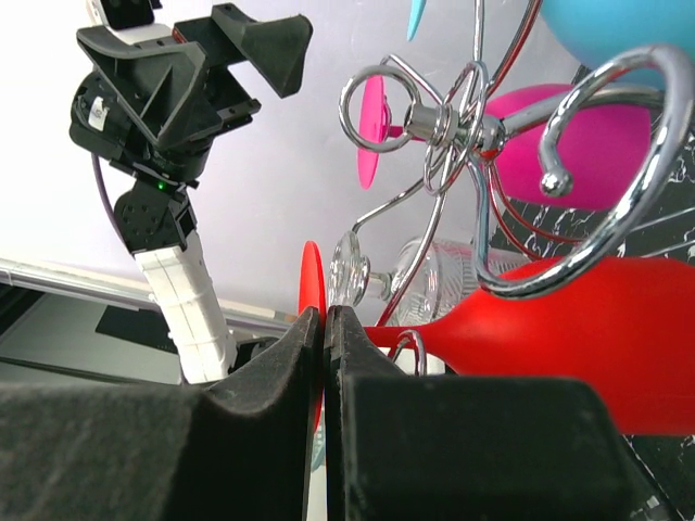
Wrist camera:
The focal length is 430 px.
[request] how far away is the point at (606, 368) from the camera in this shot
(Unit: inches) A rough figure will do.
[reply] about 6 inches
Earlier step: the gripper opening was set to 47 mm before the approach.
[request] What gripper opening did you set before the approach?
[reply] I set the gripper opening to 47 mm.
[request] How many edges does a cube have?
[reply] A cube has twelve edges.
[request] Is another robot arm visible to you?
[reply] Yes, there is one.
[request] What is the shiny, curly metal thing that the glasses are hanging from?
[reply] A wine glass rack
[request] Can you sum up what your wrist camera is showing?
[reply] My dark gripper is at the stem of a red glass hanging on a curly metal rack with other colourful glasses, and another robot arm is off to the side.
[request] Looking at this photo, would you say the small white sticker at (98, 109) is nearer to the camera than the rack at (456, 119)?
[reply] nope
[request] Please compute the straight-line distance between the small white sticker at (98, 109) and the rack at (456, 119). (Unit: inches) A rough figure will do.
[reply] about 14 inches
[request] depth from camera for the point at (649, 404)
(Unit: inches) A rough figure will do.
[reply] about 6 inches
